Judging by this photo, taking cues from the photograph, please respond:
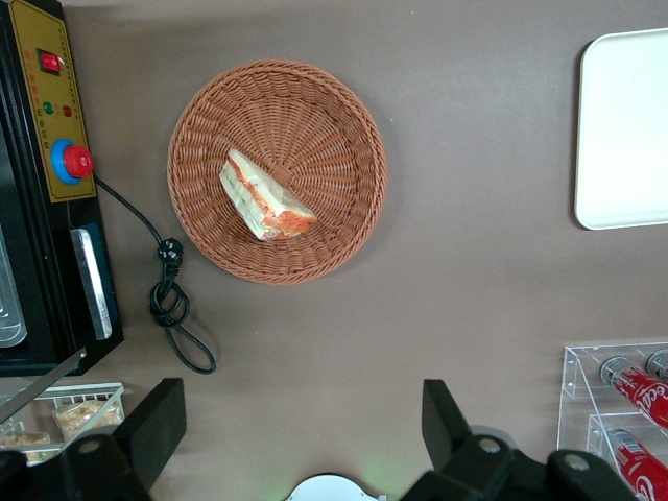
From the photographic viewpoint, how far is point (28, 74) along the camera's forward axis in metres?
0.46

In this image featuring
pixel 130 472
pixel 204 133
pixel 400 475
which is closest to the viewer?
pixel 130 472

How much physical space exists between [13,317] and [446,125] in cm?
63.6

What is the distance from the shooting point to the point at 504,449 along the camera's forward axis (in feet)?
0.33

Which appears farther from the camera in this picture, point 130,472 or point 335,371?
point 335,371

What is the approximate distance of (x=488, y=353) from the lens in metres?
0.66

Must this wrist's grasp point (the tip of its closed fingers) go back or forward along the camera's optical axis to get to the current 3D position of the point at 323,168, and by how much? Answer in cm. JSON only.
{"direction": "forward", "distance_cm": 40.7}

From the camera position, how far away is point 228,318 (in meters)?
0.64

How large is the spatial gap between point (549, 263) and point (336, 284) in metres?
0.33

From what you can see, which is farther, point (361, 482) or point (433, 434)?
point (361, 482)

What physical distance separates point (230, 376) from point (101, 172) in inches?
14.60

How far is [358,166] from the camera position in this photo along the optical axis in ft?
1.86

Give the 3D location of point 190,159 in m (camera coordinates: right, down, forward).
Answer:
(-0.201, -0.133, 0.554)

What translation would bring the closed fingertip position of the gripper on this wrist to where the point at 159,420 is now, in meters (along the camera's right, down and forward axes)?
(-0.044, 0.000, -0.036)

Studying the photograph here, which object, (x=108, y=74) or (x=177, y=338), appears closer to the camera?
(x=108, y=74)

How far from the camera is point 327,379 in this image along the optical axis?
66.8 cm

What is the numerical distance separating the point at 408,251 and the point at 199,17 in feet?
1.44

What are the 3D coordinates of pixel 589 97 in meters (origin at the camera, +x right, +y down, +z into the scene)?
(0.352, -0.221, 0.560)

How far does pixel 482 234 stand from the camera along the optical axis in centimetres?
61.0

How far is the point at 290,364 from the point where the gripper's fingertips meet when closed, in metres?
0.52

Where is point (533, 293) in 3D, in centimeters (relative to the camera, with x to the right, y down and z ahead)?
(30.9, 5.9, 63.1)

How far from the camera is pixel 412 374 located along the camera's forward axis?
2.181 feet

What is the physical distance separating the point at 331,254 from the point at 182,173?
0.23m

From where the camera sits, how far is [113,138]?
58.0 centimetres

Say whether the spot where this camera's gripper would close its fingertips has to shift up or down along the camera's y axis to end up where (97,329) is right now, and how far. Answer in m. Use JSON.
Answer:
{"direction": "down", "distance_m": 0.046}

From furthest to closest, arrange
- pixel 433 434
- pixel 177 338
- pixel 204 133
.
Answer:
pixel 177 338, pixel 204 133, pixel 433 434

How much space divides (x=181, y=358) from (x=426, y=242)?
43.4 centimetres
